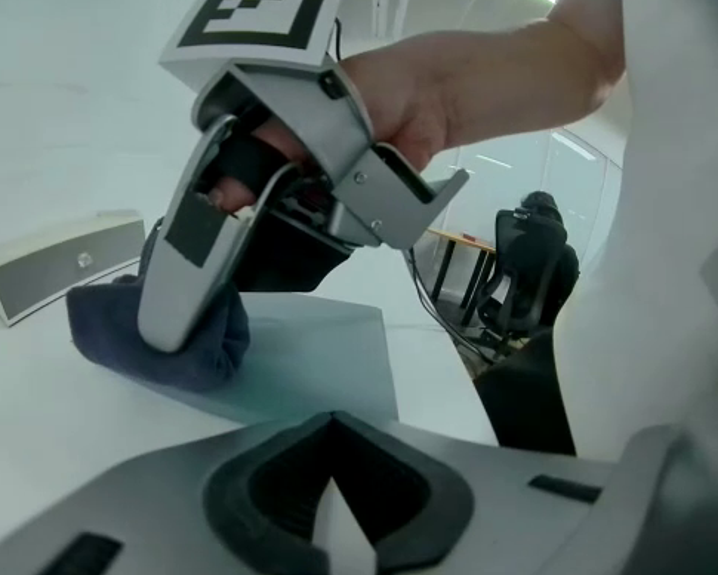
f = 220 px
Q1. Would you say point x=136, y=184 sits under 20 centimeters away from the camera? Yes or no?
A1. No

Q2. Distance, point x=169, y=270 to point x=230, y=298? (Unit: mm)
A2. 38 millimeters

